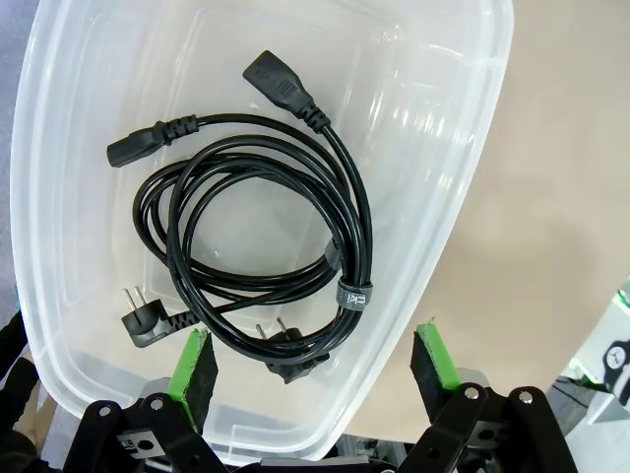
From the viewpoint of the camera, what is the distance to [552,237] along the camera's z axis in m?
0.292

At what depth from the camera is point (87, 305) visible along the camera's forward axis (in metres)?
0.224

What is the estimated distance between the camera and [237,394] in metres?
0.340

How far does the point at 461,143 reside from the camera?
14.3cm

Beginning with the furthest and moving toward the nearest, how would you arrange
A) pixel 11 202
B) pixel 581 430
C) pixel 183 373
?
1. pixel 581 430
2. pixel 11 202
3. pixel 183 373

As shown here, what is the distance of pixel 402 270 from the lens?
172 millimetres

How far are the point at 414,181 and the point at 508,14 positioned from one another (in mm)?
100

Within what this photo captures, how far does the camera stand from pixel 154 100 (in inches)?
8.29

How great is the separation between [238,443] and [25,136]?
0.233 m

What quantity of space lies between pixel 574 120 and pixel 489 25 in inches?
7.88

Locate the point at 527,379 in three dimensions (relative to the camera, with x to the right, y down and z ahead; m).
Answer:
(0.269, 0.173, 0.372)

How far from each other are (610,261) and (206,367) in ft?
1.406

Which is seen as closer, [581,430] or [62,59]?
[62,59]

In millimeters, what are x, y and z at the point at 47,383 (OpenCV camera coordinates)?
(-179, 95, 179)

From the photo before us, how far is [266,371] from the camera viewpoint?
0.328m

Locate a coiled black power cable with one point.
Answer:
(267, 227)

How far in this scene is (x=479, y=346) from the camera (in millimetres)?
337

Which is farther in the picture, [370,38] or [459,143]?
[370,38]
